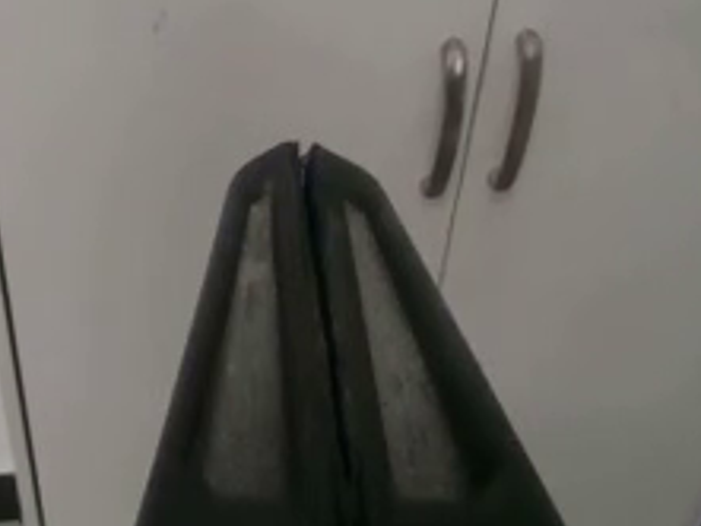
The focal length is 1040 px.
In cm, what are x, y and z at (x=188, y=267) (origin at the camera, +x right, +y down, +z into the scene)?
(-8.4, 0.2, 52.1)

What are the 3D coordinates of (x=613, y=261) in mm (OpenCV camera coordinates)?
(146, -2, 611)

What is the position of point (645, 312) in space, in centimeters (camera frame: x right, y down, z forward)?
(17.3, 2.9, 64.8)

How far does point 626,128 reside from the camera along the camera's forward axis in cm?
54.6

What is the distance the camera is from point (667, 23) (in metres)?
0.510

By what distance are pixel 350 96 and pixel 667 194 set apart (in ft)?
0.664

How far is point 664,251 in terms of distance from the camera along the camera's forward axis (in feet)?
2.019

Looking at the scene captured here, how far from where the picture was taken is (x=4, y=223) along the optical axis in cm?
46.6

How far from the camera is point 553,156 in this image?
546mm

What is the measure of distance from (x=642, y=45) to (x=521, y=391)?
0.243 meters

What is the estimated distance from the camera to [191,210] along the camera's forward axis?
1.636 ft

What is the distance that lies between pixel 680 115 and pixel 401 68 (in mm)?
160

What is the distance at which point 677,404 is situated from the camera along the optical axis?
717mm

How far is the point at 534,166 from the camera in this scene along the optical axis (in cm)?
54.7

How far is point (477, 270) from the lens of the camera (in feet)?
1.923

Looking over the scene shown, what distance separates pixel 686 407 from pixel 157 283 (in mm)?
385
